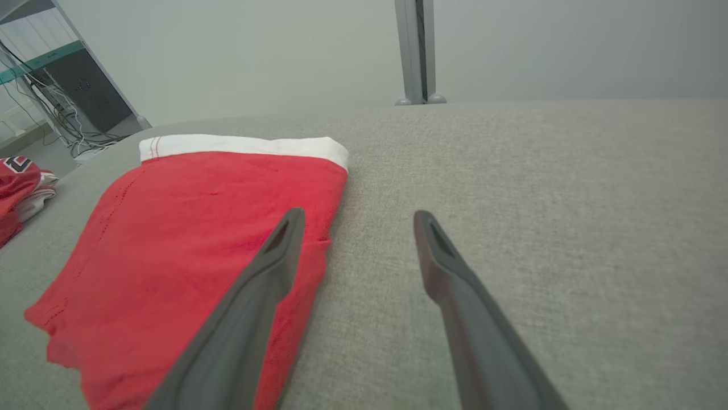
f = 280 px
What's the distance from my viewpoint to the surface at [75, 232]? Answer in a sentence.
Measured from the camera, the surface at [75, 232] is 0.259 meters away.
What's the z-distance of the surface at [269, 200] from the camera? Answer in a sentence.
In this image, the depth of the surface at [269, 200] is roughly 0.175 meters.
What depth does the camera see the surface at [398, 124] at? Answer in a sentence.
The distance from the camera to the surface at [398, 124] comes out to 0.286 meters.
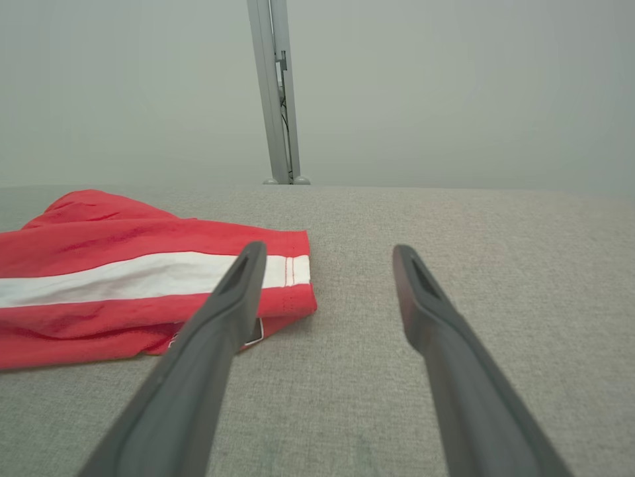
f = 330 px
What's the distance from my viewpoint to the surface at [378, 450]? Answer in a sentence.
Measured from the camera, the surface at [378, 450] is 0.158 meters away.
What's the z-distance of the surface at [440, 159] from the camera? Answer in a sentence.
In this image, the depth of the surface at [440, 159] is roughly 0.660 meters.
What depth does the camera see the surface at [38, 348] at? Answer in a sentence.
The distance from the camera to the surface at [38, 348] comes out to 0.210 meters.
